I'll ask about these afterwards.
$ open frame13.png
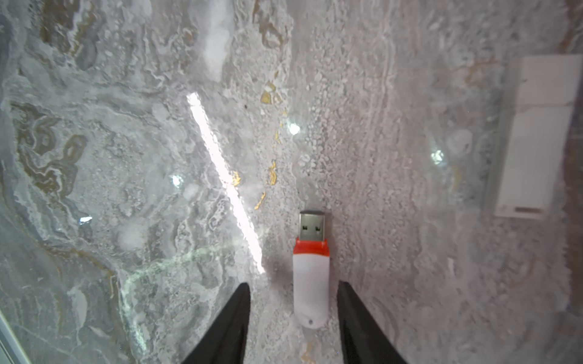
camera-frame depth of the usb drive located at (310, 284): 0.10m
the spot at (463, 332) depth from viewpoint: 0.10m
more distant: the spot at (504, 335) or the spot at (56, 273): The spot at (56, 273)
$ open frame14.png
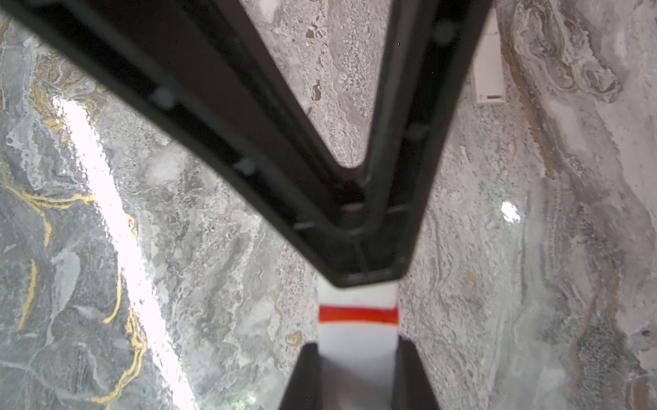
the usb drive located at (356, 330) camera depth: 0.09m
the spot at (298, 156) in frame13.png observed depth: 0.10m
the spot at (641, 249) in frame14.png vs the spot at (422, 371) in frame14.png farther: The spot at (641, 249) in frame14.png
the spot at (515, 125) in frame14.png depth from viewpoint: 0.23m
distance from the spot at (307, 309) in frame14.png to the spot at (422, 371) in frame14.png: 0.15m
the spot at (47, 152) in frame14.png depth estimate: 0.22m
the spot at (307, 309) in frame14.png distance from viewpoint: 0.23m
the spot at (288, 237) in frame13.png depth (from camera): 0.10m
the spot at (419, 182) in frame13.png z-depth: 0.09m
